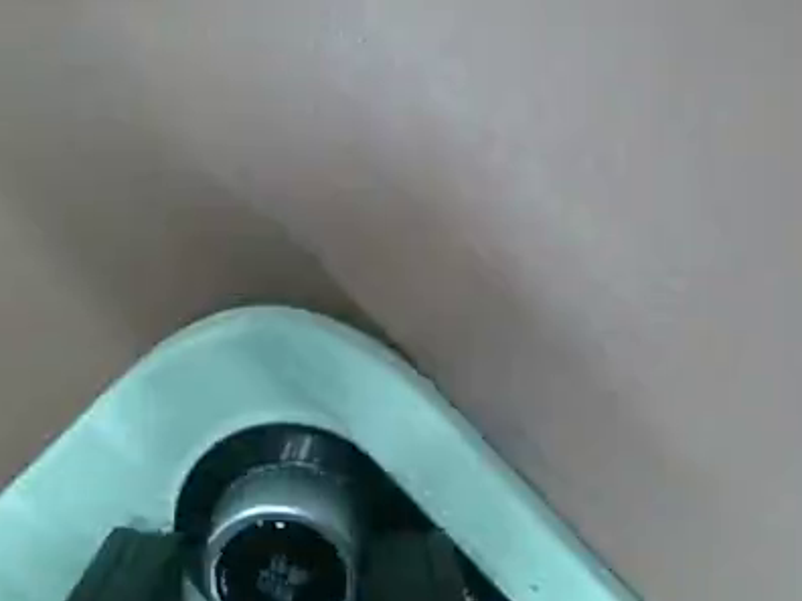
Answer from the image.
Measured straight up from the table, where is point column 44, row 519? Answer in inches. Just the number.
2.2
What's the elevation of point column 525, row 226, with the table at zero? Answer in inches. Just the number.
0.0
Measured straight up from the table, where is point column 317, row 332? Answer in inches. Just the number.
2.2
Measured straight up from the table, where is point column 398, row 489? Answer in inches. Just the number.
2.2
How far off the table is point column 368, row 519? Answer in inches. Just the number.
2.3
